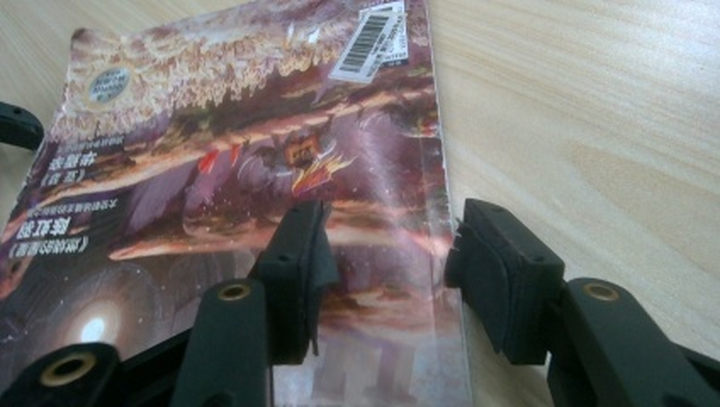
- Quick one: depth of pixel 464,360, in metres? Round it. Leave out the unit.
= 0.09
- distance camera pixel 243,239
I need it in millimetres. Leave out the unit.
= 125
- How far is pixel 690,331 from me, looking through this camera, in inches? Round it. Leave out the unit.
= 4
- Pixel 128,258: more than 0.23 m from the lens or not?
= No
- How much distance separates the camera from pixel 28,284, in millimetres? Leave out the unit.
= 142
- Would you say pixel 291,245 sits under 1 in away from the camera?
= No
